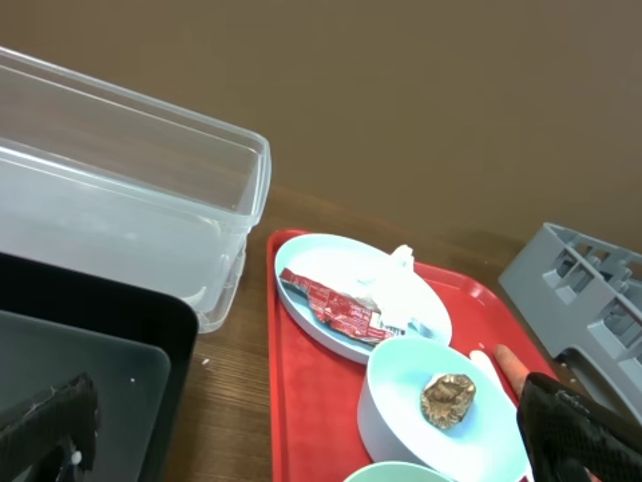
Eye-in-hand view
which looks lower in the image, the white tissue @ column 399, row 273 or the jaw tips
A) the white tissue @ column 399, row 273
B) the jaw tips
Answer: B
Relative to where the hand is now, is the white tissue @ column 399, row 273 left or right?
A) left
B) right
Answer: B
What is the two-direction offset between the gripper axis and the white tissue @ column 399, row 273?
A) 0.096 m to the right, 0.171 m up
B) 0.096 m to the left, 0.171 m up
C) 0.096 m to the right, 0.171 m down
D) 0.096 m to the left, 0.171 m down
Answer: C
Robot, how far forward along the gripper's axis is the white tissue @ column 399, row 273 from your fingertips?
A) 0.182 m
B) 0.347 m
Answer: B
